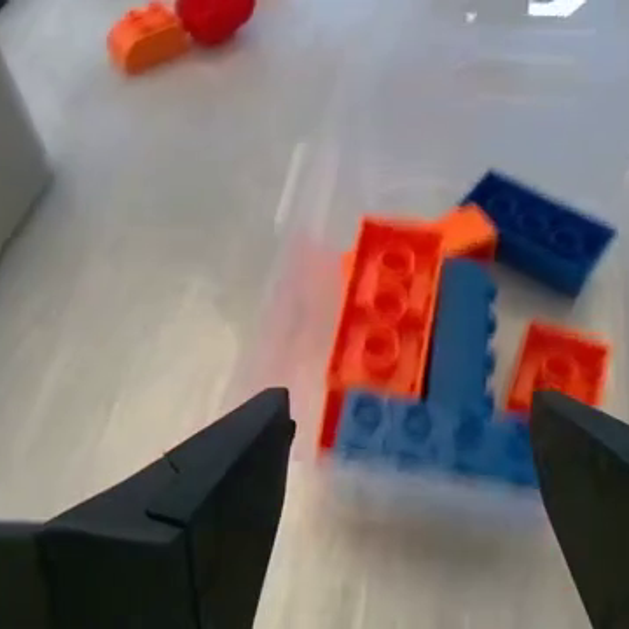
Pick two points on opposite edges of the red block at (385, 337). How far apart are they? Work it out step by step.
Physical size ≈ 3.2 cm
Endpoints: (337, 330), (428, 345)
Size in pixels = √((428 - 337)² + (345 - 330)²) = 92 px
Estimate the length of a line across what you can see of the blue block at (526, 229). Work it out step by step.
Physical size ≈ 6.1 cm
Endpoints: (465, 199), (595, 264)
Size in pixels = √((595 - 465)² + (264 - 199)²) = 145 px
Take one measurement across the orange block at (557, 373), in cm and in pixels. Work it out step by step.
Physical size ≈ 3.1 cm
Endpoints: (516, 364), (603, 383)
Size in pixels = √((603 - 516)² + (383 - 364)²) = 89 px
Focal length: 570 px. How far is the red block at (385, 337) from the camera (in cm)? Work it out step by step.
Depth = focal length × physical size / size in pixels = 570 × 3.2 / 92 = 19.8 cm
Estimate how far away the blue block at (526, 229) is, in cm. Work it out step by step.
Depth = focal length × physical size / size in pixels = 570 × 6.1 / 145 = 24.0 cm
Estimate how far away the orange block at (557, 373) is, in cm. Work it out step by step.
Depth = focal length × physical size / size in pixels = 570 × 3.1 / 89 = 19.9 cm
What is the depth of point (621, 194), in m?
0.289
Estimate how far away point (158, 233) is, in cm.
29.3
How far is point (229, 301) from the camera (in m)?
0.267
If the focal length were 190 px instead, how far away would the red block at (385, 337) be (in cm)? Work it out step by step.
Depth = focal length × physical size / size in pixels = 190 × 3.2 / 92 = 6.6 cm
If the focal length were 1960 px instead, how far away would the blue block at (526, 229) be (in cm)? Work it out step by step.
Depth = focal length × physical size / size in pixels = 1960 × 6.1 / 145 = 82.5 cm
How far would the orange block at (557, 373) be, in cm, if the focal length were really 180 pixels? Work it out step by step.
Depth = focal length × physical size / size in pixels = 180 × 3.1 / 89 = 6.3 cm
